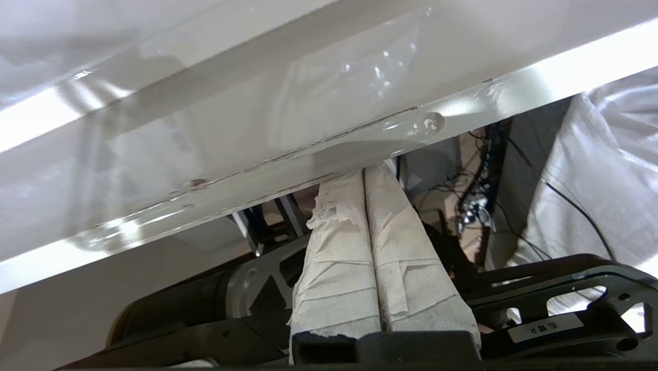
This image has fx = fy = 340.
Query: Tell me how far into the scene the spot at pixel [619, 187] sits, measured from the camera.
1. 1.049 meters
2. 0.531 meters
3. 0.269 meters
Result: 2
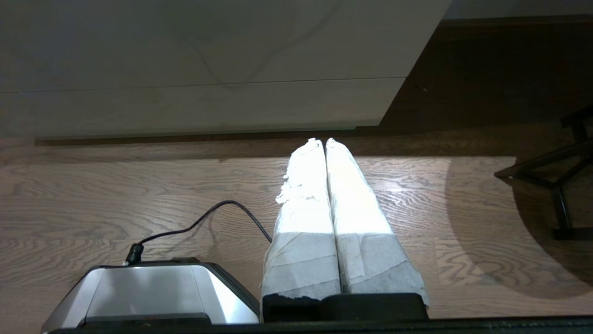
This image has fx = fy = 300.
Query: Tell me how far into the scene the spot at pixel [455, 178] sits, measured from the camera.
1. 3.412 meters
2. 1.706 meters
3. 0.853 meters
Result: 3
